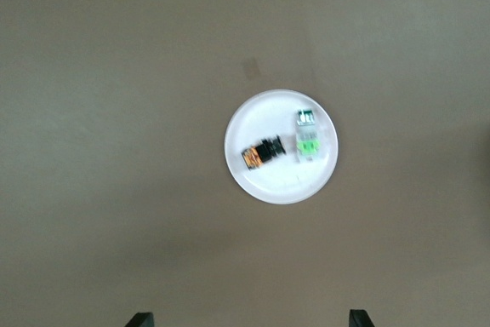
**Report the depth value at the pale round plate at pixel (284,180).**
It's about 570 millimetres away.

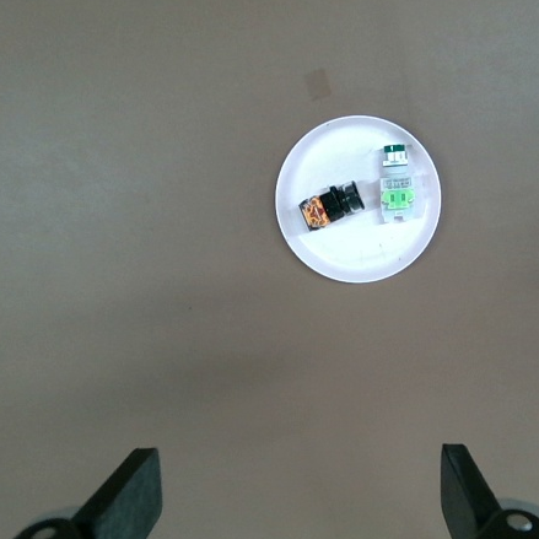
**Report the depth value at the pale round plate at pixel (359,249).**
It's about 559 millimetres away.

